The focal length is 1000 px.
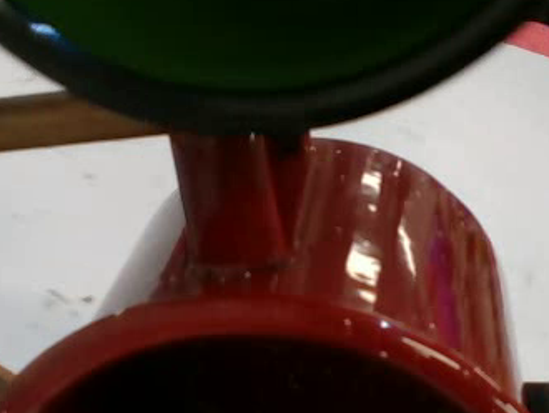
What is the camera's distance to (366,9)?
5.19 inches

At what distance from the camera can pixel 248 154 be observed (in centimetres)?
12.4

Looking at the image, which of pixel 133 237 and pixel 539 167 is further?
pixel 539 167

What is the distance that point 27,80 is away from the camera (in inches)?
19.59

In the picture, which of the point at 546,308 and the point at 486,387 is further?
the point at 546,308

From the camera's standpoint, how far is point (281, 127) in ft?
0.400

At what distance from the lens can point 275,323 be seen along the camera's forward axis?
116 millimetres

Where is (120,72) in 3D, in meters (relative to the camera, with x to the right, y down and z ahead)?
(-0.018, -0.016, 0.121)

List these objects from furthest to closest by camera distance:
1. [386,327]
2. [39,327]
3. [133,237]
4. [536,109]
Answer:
[536,109] > [133,237] > [39,327] > [386,327]

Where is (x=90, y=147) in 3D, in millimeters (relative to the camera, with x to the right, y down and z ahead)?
(-83, -26, 464)

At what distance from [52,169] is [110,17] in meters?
0.322

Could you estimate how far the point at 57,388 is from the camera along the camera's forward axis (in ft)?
0.407

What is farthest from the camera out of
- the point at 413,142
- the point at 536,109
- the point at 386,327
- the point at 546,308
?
the point at 536,109

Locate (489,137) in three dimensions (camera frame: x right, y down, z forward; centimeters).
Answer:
(12.9, -4.2, 60.1)

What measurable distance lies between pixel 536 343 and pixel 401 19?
0.338 metres

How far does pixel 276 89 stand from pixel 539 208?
17.57 inches

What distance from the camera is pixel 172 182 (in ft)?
1.506

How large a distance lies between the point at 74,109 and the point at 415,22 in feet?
0.212

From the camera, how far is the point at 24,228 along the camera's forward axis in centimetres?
40.1

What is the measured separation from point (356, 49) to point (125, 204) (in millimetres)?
320

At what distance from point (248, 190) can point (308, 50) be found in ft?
0.063

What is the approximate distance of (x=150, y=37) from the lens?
0.418 feet

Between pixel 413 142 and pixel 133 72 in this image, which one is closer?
pixel 133 72
